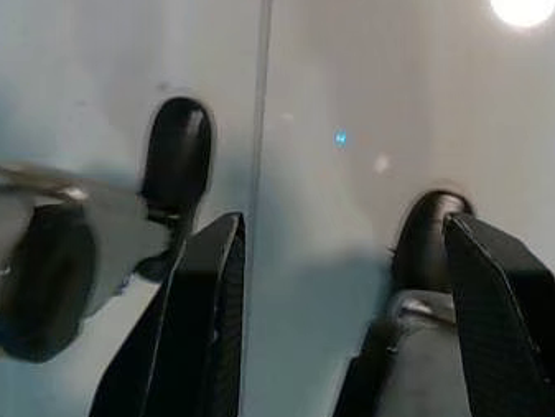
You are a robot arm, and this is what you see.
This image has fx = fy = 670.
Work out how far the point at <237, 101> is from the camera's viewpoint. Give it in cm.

64.4

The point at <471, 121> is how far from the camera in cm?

60.8

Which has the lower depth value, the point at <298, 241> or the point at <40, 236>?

point at <40, 236>

